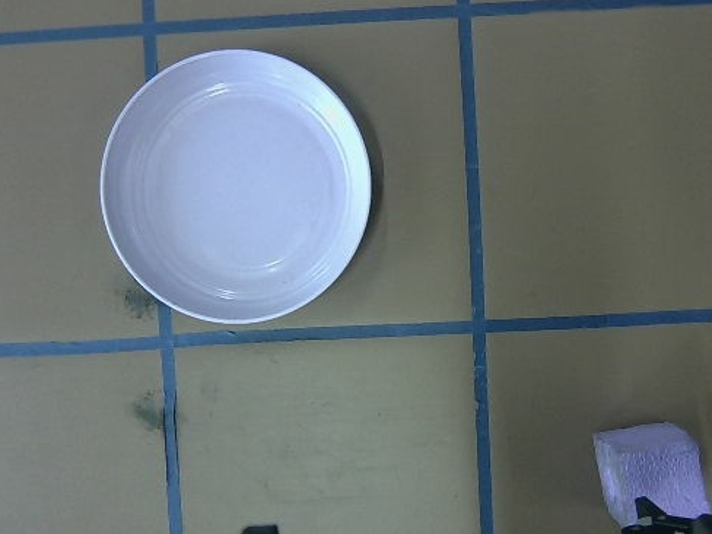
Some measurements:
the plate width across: 20.1 cm.
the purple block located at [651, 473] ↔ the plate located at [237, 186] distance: 36.3 cm.
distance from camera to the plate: 51.4 cm.
